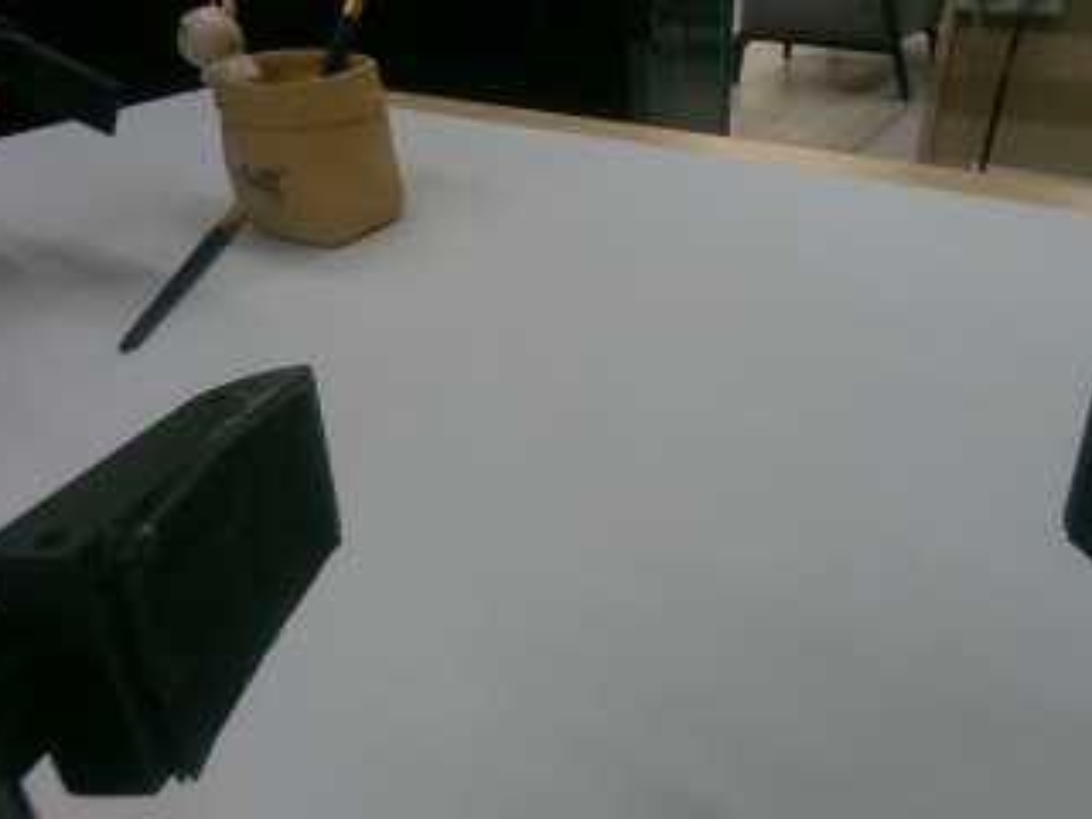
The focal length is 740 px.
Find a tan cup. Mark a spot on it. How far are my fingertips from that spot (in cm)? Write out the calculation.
Where the fingertips would meet: at (706, 452), depth ~ 11.2 cm
Tan cup: at (308, 151), depth ~ 33.9 cm
Ahead = object depth - fingertip depth = 33.9 - 11.2 = 22.7 cm
Right of the fingertips ~ -16.4 cm
Down from the fingertips ~ -12.5 cm
Distance = sqrt(ahead**2 + right**2 + down**2) = sqrt(22.7**2 + (-16.4)**2 + (-12.5)**2) = 30.7 cm
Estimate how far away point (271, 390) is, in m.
0.08
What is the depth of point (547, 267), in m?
0.34
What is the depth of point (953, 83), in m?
1.42
